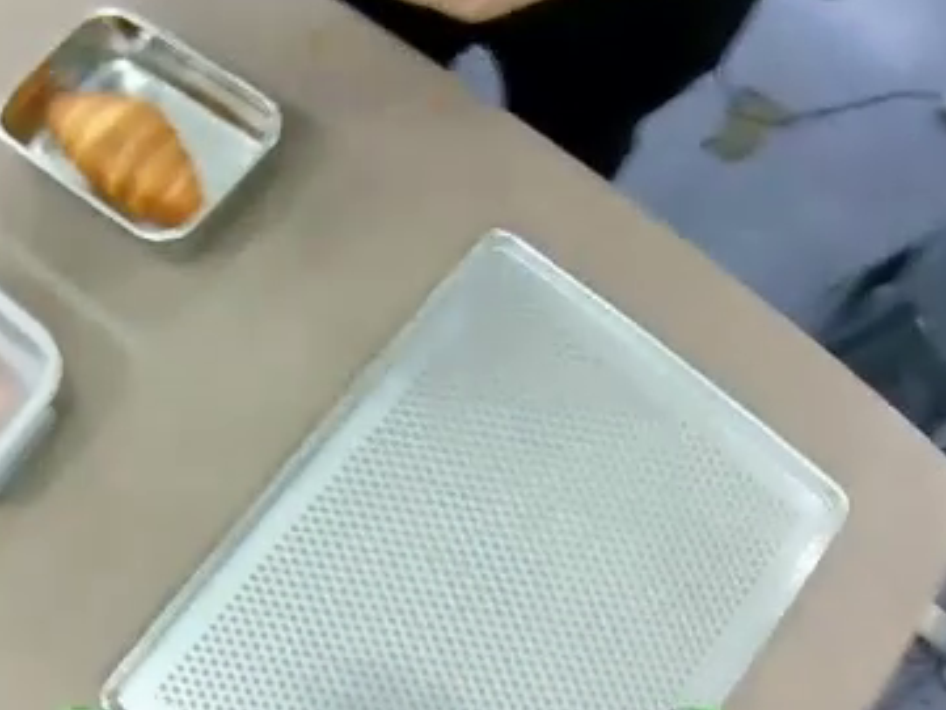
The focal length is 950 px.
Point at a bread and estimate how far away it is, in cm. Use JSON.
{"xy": [127, 150], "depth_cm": 59.3}
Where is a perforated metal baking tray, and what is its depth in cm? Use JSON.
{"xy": [465, 609], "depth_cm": 57.9}
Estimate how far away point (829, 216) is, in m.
1.624
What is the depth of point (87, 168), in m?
0.601
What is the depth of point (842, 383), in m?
0.614
